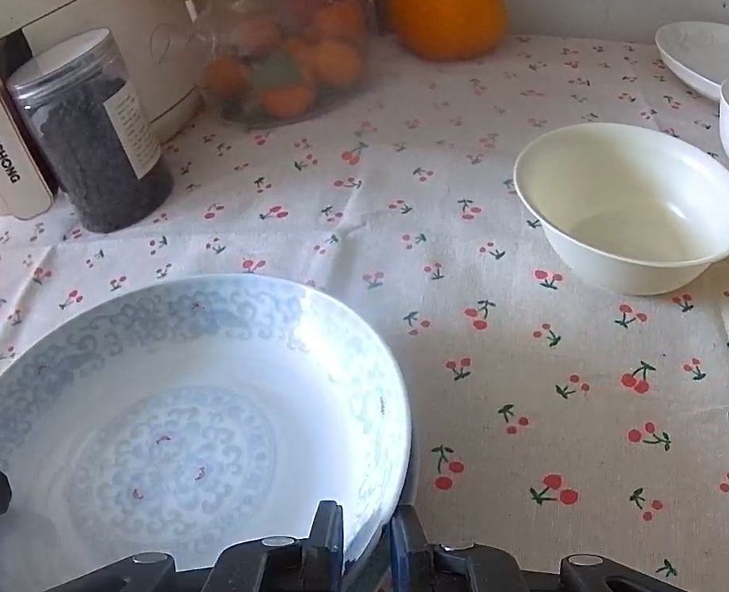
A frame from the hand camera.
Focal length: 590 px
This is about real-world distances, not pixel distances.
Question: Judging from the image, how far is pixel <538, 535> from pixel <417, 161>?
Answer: 236 millimetres

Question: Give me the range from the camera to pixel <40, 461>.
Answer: 186 millimetres

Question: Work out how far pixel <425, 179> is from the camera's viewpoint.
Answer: 340 millimetres

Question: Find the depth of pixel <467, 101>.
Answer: 406 millimetres

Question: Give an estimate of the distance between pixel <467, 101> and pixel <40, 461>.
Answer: 354 millimetres

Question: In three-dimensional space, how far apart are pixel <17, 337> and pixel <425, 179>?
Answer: 258 millimetres

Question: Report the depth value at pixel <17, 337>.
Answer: 306 millimetres

